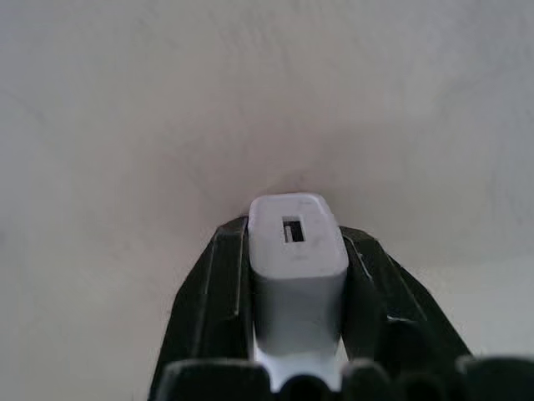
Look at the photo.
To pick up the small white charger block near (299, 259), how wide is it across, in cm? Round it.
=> Approximately 2cm.
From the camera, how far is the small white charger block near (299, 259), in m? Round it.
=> 0.07m or so.
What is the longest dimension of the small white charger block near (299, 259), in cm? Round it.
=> Looks like 4cm.
